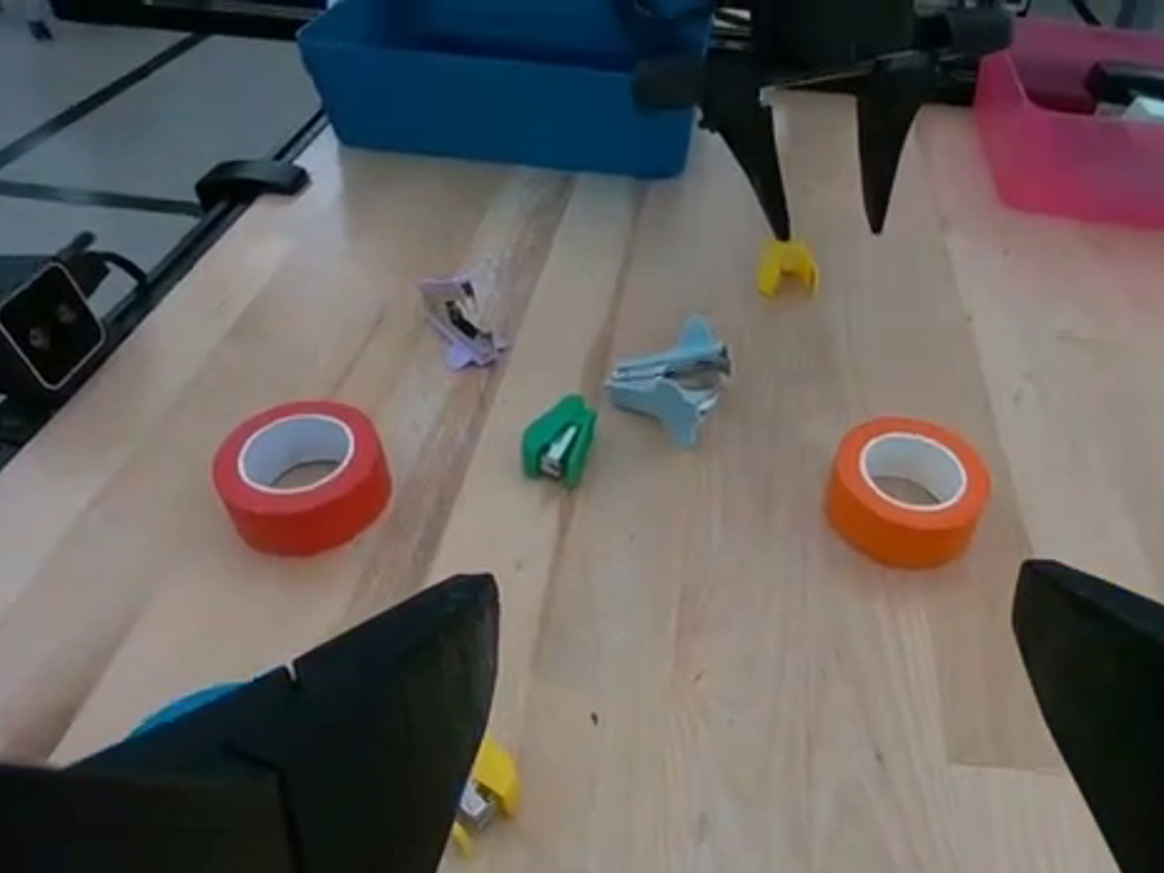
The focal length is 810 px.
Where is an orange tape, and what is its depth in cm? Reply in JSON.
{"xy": [911, 535], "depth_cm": 30.6}
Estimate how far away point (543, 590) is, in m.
0.301
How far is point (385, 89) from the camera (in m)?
0.504
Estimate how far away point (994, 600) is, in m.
0.309
